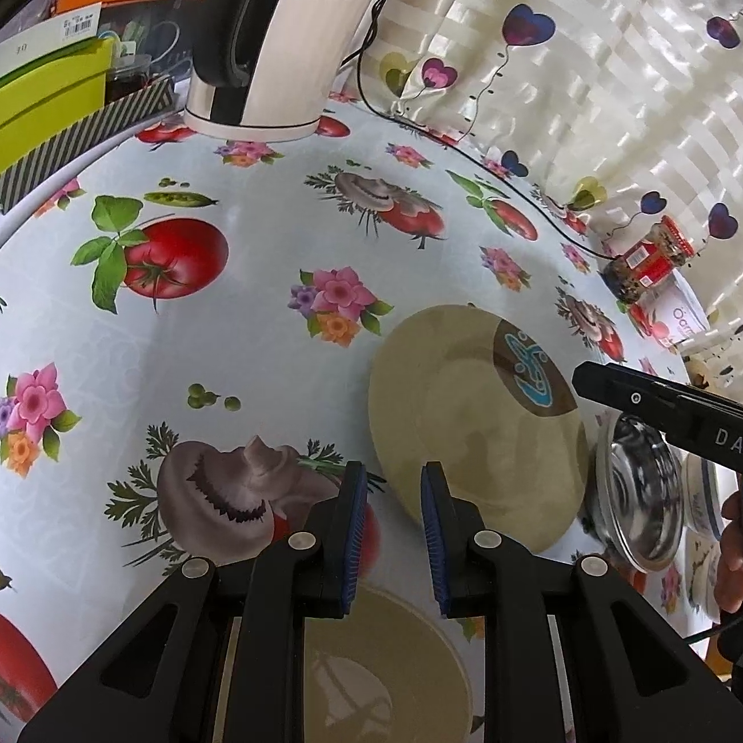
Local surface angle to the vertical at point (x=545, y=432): 74 degrees
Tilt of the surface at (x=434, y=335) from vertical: 74 degrees
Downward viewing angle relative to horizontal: 55 degrees
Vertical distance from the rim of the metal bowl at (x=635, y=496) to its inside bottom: 3.9 centimeters
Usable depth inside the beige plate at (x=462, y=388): 1.3 centimeters
